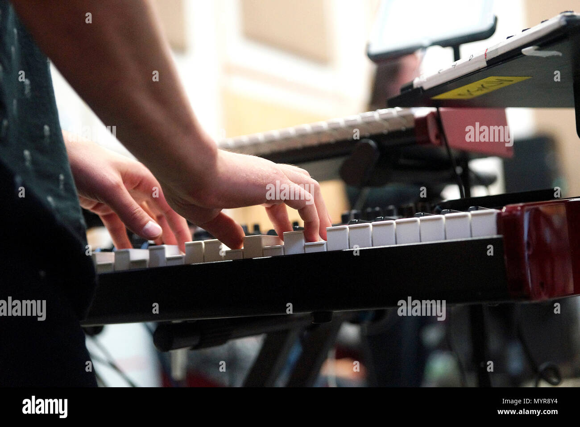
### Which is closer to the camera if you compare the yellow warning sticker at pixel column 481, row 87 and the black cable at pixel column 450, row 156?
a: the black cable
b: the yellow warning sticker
b

